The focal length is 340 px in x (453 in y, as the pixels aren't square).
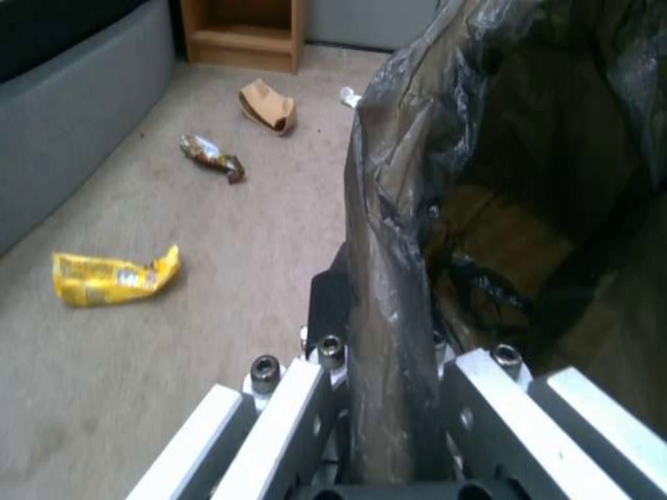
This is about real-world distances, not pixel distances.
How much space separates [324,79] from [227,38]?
1.224 feet

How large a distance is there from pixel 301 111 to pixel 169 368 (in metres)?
0.763

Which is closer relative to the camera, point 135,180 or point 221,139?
point 135,180

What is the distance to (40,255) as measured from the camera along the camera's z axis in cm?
58.4

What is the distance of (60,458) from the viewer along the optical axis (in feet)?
1.257

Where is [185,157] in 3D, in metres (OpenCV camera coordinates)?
(-0.370, -0.182, 0.855)

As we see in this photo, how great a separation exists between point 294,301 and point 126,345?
0.255 metres

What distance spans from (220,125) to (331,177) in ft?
1.188

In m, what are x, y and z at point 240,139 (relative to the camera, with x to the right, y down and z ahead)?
(-0.254, -0.235, 0.934)

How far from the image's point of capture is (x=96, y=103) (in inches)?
30.06

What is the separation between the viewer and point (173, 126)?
0.937 meters

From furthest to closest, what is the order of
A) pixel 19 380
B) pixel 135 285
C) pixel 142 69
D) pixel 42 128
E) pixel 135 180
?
pixel 142 69
pixel 135 180
pixel 42 128
pixel 135 285
pixel 19 380

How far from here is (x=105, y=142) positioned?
807 millimetres

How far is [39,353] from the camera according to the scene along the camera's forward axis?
46.3 centimetres

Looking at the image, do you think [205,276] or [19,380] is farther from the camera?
[205,276]

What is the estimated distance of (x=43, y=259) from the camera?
1.905 ft

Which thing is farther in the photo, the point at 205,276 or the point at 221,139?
the point at 221,139

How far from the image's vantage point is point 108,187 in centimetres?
74.7

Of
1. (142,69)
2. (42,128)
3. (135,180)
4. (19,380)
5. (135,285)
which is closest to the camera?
(19,380)

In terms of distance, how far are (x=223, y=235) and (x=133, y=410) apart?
0.311 meters

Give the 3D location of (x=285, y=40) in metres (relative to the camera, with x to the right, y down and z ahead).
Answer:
(-0.180, -0.594, 1.266)

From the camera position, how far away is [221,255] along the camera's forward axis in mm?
641

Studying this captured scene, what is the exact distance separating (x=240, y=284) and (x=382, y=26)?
1.199 meters
